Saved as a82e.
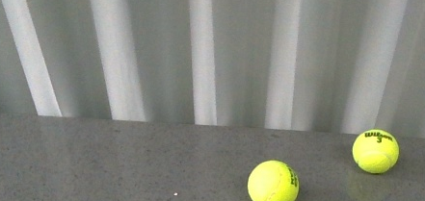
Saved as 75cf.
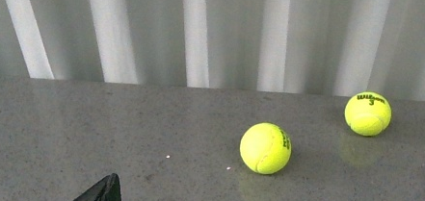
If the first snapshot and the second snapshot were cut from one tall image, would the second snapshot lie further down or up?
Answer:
Down.
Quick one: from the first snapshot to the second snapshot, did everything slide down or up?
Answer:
Up.
